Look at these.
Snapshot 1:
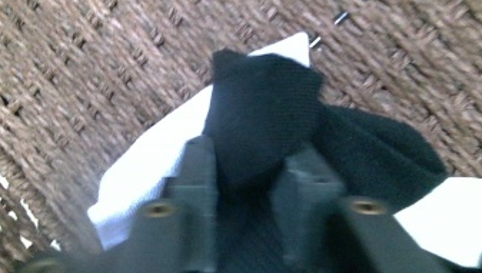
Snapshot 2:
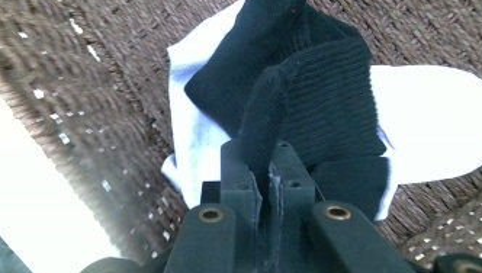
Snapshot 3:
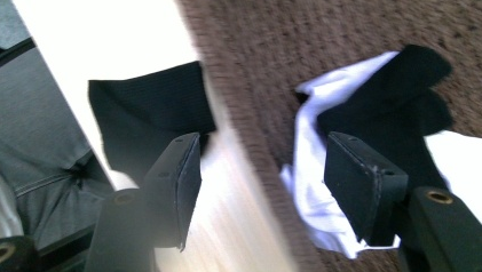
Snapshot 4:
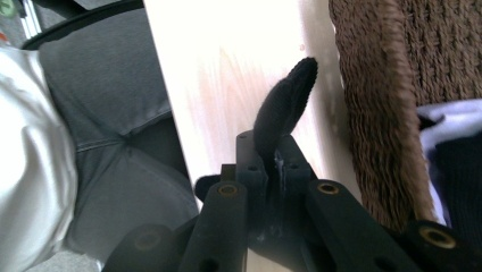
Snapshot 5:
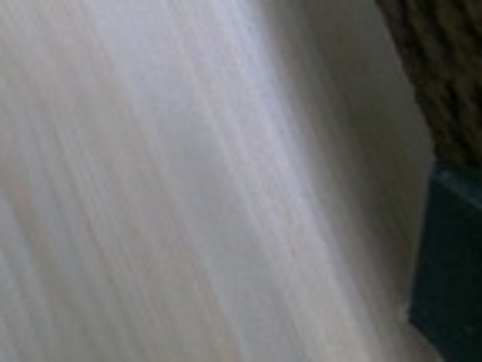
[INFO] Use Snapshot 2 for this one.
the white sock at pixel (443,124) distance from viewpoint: 8.3 inches
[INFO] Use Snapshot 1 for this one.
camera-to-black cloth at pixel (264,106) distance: 3.7 inches
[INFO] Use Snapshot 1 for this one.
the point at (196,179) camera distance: 3.0 inches
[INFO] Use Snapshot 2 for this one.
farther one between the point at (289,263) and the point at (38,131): The point at (38,131)
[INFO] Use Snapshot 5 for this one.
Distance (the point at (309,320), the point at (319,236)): 0.9 inches
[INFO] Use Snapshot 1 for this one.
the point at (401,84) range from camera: 4.9 inches
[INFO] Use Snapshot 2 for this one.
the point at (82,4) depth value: 8.9 inches
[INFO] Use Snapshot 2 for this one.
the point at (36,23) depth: 6.9 inches
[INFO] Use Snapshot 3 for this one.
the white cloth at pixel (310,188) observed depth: 8.2 inches
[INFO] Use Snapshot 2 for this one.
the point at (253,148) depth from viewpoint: 3.9 inches
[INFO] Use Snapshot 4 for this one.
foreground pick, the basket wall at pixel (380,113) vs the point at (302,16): The basket wall at pixel (380,113)
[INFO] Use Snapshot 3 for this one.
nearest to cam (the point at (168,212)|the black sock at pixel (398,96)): The point at (168,212)
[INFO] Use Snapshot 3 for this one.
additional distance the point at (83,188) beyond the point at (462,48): 9.5 inches
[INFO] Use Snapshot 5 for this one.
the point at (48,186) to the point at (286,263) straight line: 2.5 inches
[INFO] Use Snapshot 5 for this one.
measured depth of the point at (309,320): 7.8 inches
